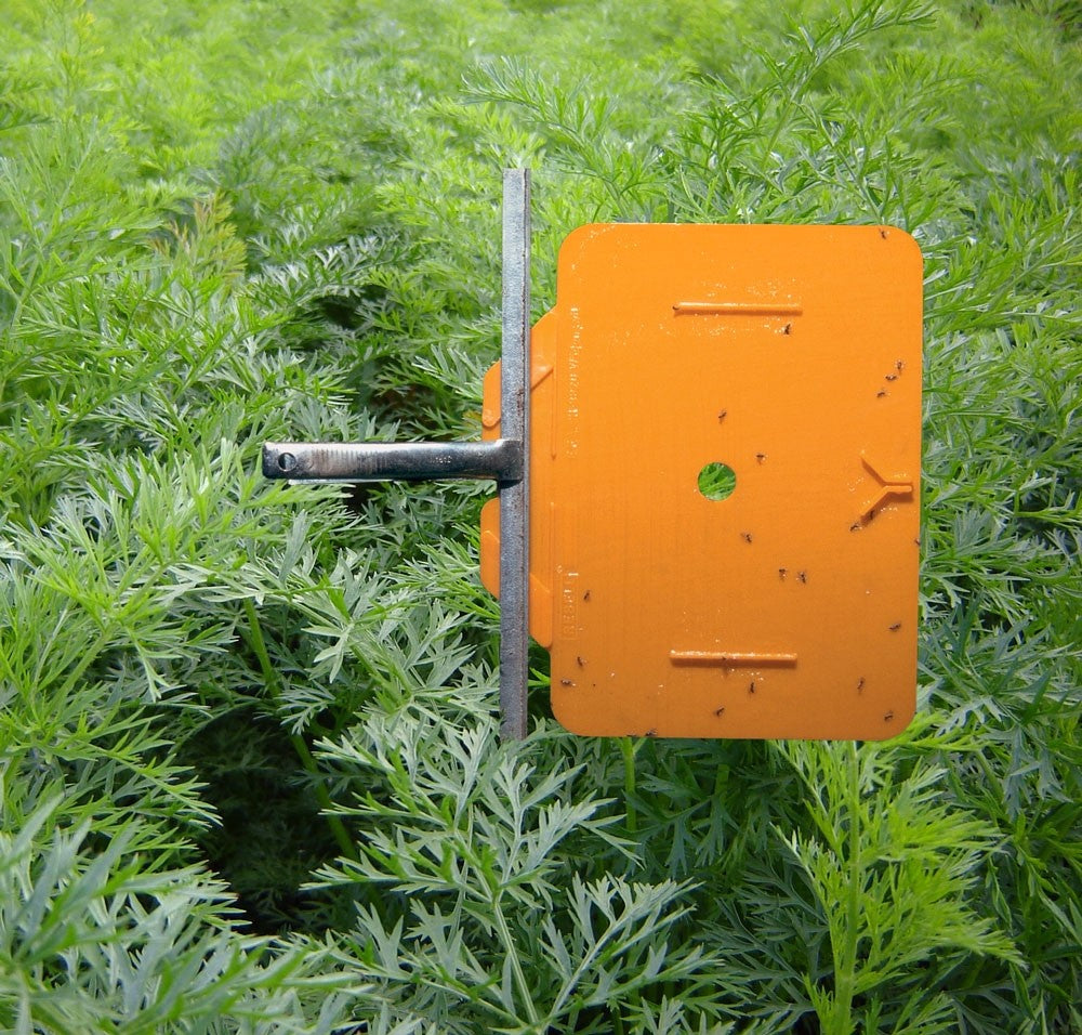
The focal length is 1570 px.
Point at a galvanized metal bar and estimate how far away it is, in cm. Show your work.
Location: (513, 433)
Edges: (513, 736), (517, 169)
Apparent size = sqrt((517 - 513)^2 + (736 - 169)^2) = 567 px
Actual size ≈ 22.0 cm
Depth = focal length * actual size / apparent size = 1570 * 22.0 / 567 = 60.9 cm
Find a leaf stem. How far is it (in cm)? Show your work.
Location: (297, 737)
Edges: (245, 599), (348, 856)
Apparent size = sqrt((348 - 245)^2 + (856 - 599)^2) = 277 px
Actual size ≈ 13.5 cm
Depth = focal length * actual size / apparent size = 1570 * 13.5 / 277 = 76.5 cm
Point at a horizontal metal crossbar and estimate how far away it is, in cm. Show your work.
Location: (393, 460)
Edges: (263, 462), (520, 460)
Apparent size = sqrt((520 - 263)^2 + (462 - 460)^2) = 257 px
Actual size ≈ 9.7 cm
Depth = focal length * actual size / apparent size = 1570 * 9.7 / 257 = 59.3 cm
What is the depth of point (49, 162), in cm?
85.3
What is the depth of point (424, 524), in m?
0.86
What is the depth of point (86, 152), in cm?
86.7
